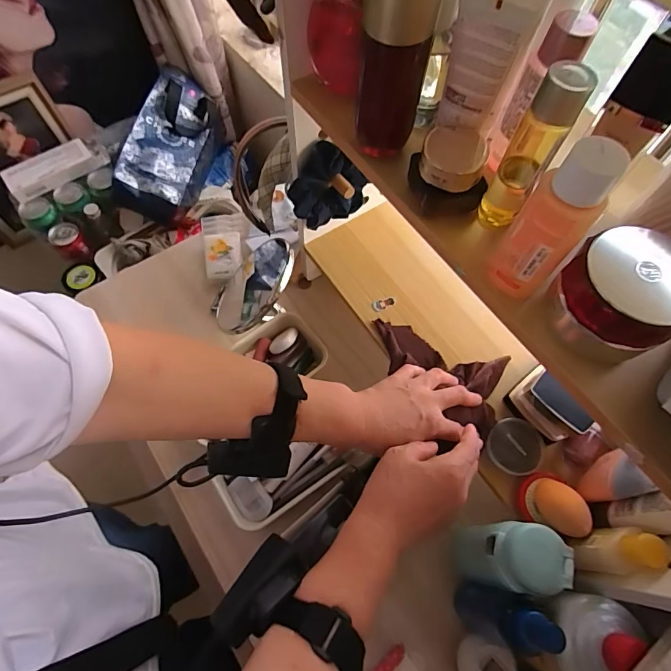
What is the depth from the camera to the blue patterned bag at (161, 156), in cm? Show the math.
Edge pixels: (191, 78), (128, 209)
Actual size across the view ≈ 29.1 cm
Apparent size = √((191 - 128)² + (209 - 78)²) = 145 px
Focal length ≈ 420 px
Distance = focal length × actual size / apparent size = 420 × 29.1 / 145 = 84.3 cm
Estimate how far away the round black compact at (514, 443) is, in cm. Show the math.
Edge pixels: (514, 417), (514, 476)
Actual size across the view ≈ 6.4 cm
Apparent size = 476 - 417 = 59 px
Distance = focal length × actual size / apparent size = 420 × 6.4 / 59 = 45.6 cm
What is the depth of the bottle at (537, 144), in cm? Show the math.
Edge pixels: (581, 62), (488, 225)
Actual size across the view ≈ 11.9 cm
Apparent size = √((581 - 488)² + (225 - 62)²) = 188 px
Distance = focal length × actual size / apparent size = 420 × 11.9 / 188 = 26.6 cm
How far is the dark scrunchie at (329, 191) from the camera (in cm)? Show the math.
Edge pixels: (300, 152), (354, 213)
Actual size across the view ≈ 9.1 cm
Apparent size = √((354 - 300)² + (213 - 152)²) = 81 px
Distance = focal length × actual size / apparent size = 420 × 9.1 / 81 = 47.2 cm
